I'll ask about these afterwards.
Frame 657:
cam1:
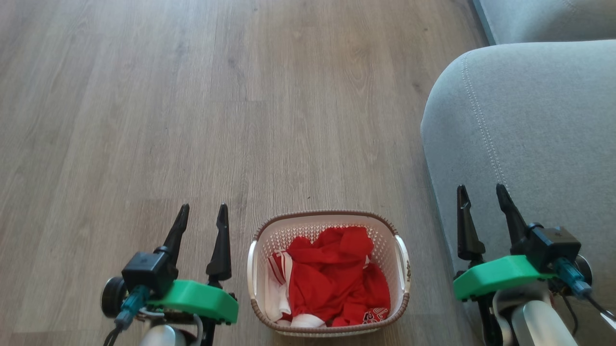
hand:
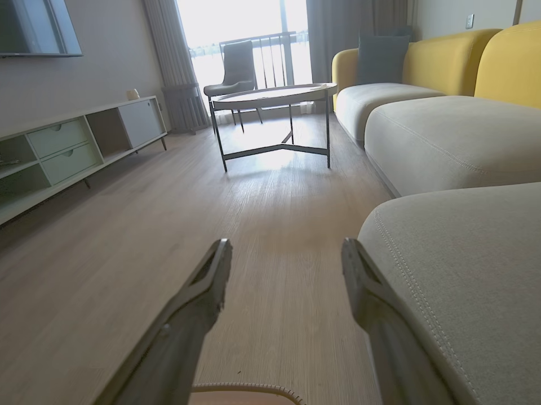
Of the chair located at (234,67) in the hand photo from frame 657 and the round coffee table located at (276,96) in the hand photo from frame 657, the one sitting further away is the chair.
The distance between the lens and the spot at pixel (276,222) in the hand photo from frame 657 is 1.21m.
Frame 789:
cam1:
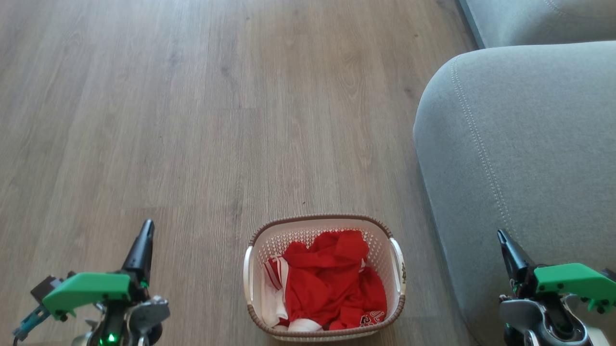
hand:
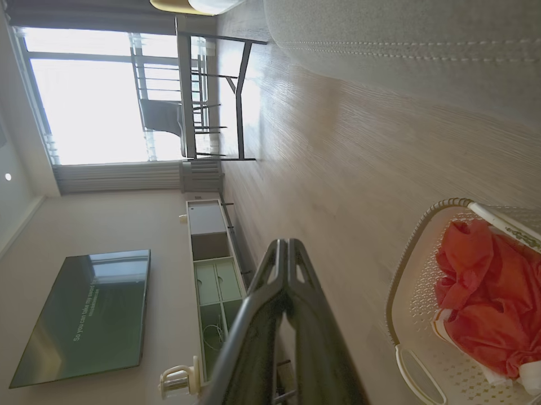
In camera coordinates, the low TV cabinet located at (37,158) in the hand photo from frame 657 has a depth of 1.56m.
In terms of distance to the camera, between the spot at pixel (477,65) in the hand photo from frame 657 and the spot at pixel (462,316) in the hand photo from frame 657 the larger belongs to the spot at pixel (477,65) in the hand photo from frame 657.
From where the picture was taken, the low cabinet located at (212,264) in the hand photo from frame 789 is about 2.32m away.
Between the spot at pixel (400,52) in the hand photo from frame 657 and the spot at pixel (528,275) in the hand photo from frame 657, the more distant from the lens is the spot at pixel (400,52) in the hand photo from frame 657.
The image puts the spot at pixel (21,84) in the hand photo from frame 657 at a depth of 2.16m.
